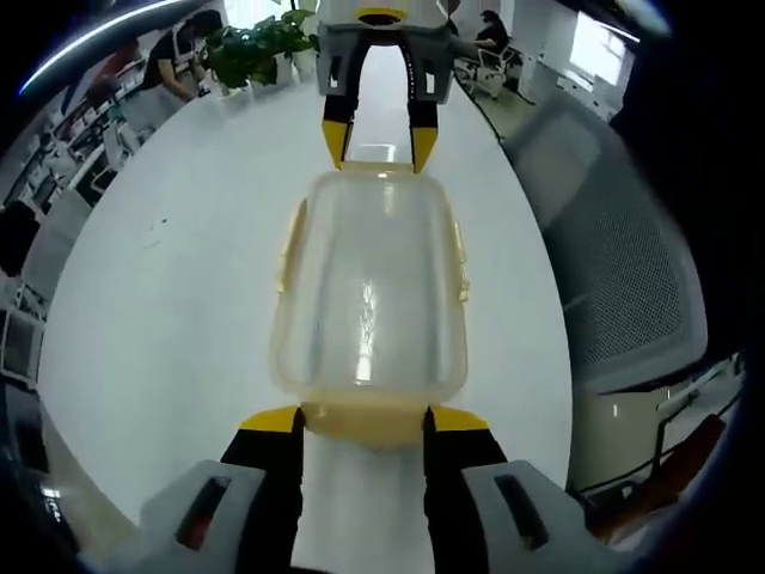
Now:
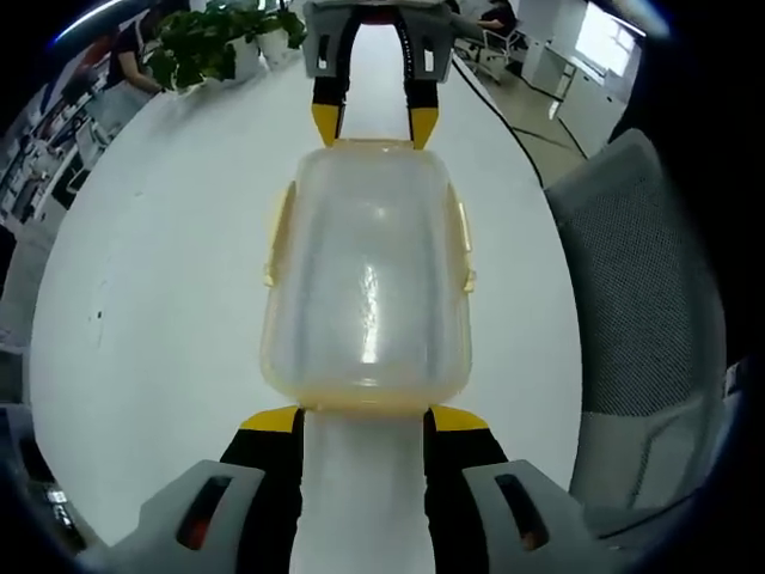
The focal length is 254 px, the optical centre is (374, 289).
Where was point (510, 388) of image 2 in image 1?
[482, 231]
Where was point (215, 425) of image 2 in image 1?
[269, 258]
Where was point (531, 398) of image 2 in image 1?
[501, 241]
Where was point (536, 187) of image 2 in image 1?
[495, 143]
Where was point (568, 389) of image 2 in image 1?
[532, 244]
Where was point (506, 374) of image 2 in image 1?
[477, 224]
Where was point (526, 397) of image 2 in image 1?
[496, 239]
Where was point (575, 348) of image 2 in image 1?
[532, 222]
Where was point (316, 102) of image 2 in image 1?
moved
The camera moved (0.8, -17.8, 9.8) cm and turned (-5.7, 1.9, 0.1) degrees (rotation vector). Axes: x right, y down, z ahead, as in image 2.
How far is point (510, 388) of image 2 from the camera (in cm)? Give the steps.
Same point in image 1: (482, 231)
Lens distortion: too large to triangulate
Depth by eye: about 17.6 cm
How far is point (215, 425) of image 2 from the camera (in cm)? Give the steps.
Same point in image 1: (269, 258)
Lens distortion: too large to triangulate
Depth by eye: about 16.3 cm
